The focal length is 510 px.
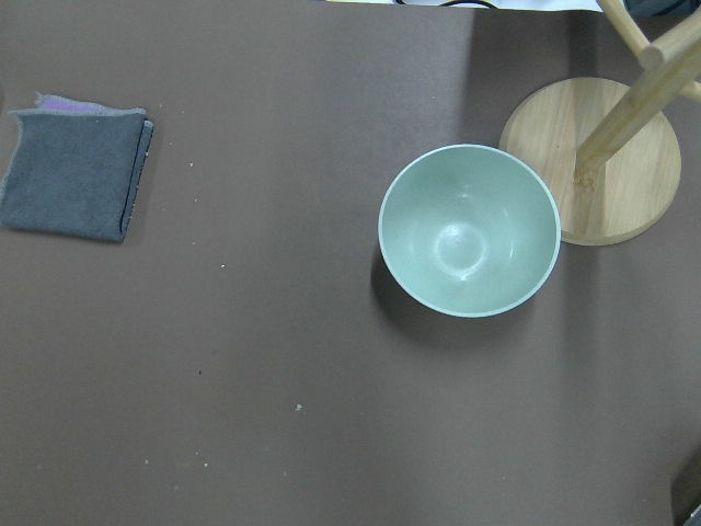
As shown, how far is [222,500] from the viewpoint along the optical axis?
16.07 inches

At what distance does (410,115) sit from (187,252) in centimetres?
23.7

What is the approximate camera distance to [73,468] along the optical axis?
42.2 cm

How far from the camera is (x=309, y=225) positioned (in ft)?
1.480

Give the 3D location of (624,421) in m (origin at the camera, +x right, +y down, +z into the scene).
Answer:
(0.215, 0.126, 0.398)

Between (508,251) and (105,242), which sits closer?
(508,251)

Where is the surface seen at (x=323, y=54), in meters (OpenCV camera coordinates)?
(-0.027, -0.199, 0.486)

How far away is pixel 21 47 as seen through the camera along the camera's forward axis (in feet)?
1.685

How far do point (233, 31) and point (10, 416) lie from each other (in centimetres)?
40.8

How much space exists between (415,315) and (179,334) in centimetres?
20.5

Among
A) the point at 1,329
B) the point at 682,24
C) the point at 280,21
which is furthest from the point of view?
the point at 280,21

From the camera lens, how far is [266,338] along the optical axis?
1.421 feet

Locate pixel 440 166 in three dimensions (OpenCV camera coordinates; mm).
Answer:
(71, -76, 406)

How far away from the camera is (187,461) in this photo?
0.416 meters

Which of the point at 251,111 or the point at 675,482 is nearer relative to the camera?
the point at 675,482

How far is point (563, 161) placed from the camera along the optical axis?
434 millimetres

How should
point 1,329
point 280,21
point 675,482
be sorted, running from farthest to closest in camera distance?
point 280,21, point 1,329, point 675,482

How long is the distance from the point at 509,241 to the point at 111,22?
0.447m

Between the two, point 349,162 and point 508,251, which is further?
point 349,162

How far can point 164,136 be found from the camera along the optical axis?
1.576 feet

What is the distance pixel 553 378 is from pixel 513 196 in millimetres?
150

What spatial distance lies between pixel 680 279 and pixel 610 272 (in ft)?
0.184

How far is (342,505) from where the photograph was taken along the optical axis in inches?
15.76
